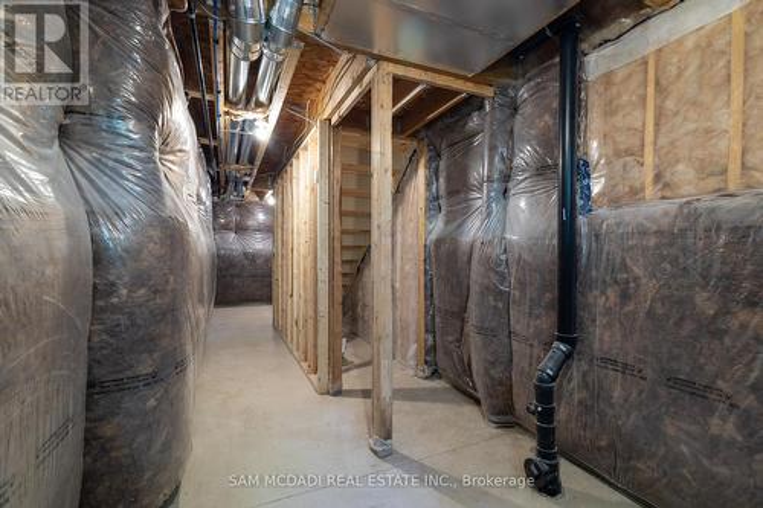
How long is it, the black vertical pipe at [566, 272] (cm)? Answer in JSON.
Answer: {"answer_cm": 236.3}
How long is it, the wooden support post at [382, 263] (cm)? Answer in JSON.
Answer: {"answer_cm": 212.8}
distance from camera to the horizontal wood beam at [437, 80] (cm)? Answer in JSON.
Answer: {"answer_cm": 247.7}
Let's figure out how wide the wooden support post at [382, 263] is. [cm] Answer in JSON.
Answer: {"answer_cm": 10.1}
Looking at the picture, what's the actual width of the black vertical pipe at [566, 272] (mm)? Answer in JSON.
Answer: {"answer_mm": 94}
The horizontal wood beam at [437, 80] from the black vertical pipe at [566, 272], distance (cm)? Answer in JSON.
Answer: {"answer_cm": 132.1}
